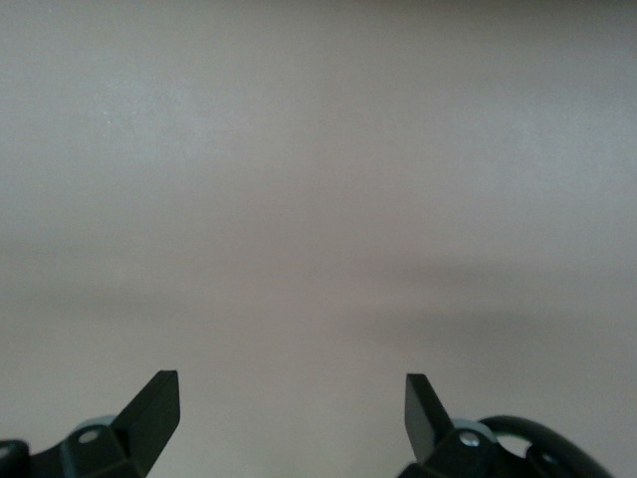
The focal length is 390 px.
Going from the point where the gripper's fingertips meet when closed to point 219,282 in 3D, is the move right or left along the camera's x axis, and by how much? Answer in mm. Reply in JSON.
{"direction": "left", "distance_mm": 142}

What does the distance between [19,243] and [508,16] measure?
771 mm

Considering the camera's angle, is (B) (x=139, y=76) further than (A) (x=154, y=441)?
Yes

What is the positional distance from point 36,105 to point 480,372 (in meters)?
0.77

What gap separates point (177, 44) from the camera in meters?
0.52

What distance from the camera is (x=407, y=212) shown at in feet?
1.84

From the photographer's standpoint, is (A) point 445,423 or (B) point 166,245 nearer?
(A) point 445,423

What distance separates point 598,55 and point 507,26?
13.3cm

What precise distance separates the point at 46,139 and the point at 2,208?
0.408 feet

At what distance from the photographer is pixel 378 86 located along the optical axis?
0.53 meters

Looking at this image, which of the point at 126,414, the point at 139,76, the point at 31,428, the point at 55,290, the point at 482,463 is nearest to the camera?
the point at 482,463

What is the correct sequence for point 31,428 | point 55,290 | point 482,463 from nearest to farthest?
1. point 482,463
2. point 55,290
3. point 31,428

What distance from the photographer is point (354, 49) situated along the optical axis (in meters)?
0.52

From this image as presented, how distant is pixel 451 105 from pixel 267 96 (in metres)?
0.26

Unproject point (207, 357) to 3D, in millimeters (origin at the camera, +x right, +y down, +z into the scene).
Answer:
(-177, 182, 600)

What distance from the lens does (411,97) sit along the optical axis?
53.5 cm

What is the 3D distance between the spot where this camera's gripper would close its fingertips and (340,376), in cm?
46.8

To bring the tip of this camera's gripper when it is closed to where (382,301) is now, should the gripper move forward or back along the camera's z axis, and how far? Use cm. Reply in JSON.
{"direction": "forward", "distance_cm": 41.9}

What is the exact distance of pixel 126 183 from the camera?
55.6cm

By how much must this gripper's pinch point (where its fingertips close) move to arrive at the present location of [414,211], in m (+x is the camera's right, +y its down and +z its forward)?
(0.147, -0.102, 0.397)

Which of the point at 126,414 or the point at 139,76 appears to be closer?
the point at 126,414

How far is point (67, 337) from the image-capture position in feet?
1.95

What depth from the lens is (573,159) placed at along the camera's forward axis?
54.8cm

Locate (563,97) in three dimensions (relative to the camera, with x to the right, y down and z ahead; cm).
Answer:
(33.9, -20.1, 53.3)

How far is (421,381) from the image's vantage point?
140 millimetres

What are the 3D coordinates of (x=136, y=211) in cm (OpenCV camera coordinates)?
(-27.0, -4.3, 56.3)

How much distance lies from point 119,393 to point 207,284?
0.24 meters
